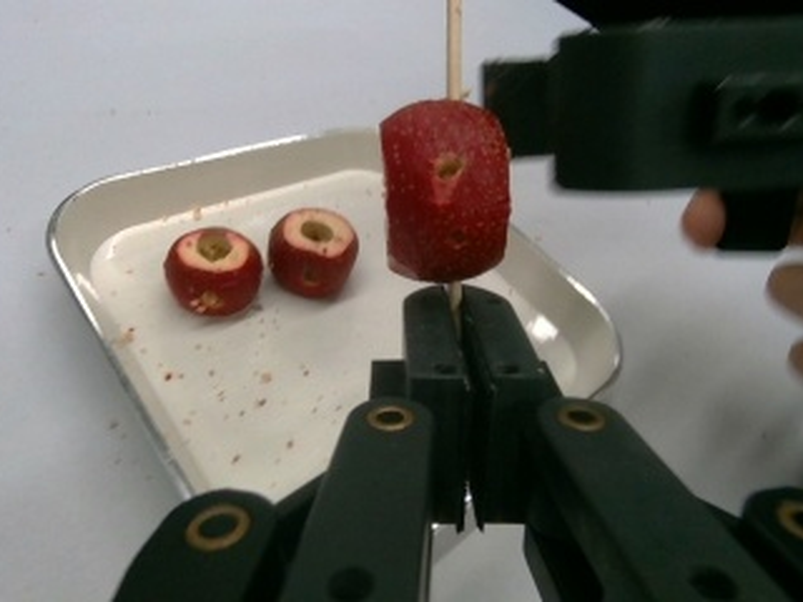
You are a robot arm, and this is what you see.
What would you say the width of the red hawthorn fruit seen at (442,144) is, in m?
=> 0.019 m
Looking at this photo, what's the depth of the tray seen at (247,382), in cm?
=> 16.0 cm
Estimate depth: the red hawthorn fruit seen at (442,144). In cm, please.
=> 8.0 cm
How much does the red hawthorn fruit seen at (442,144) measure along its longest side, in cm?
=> 2.7 cm
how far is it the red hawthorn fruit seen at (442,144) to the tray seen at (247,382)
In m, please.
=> 0.106 m
